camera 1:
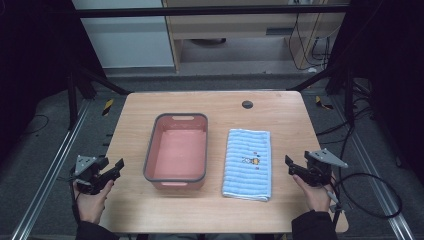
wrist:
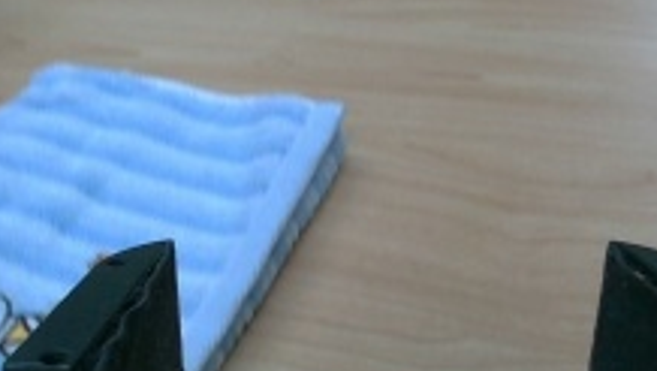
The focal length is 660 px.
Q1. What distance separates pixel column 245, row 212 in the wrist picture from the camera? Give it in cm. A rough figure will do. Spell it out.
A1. twenty-three centimetres

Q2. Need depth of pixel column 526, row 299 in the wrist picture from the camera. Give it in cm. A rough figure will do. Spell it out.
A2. twenty-one centimetres

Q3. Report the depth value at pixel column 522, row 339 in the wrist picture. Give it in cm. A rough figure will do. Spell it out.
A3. twenty centimetres

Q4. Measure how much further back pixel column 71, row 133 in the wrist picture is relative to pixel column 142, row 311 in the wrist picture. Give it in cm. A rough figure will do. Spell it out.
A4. nineteen centimetres

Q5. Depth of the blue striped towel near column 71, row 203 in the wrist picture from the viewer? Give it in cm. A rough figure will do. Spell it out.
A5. twenty-four centimetres

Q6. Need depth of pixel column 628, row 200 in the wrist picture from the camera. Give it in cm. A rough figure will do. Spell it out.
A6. twenty-four centimetres

